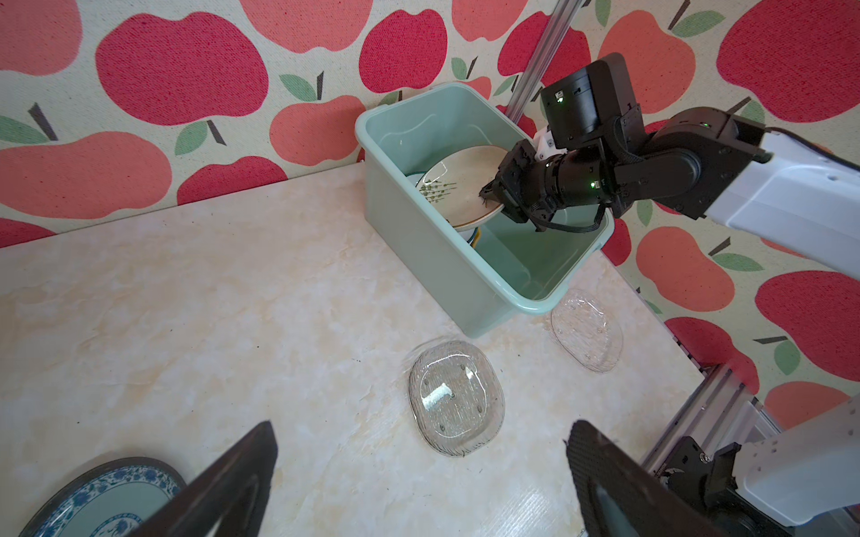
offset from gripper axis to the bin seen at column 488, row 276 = right: 81 mm / down: 85 mm
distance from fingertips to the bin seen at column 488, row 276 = 275 mm
